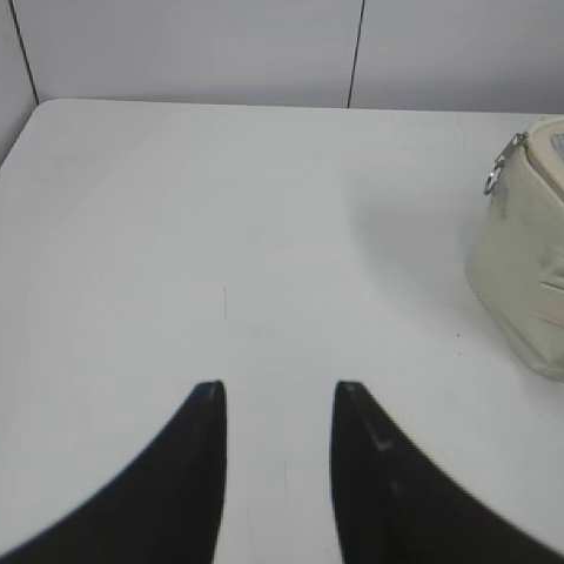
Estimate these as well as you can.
- fingertips to the bag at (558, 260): 0.325 m
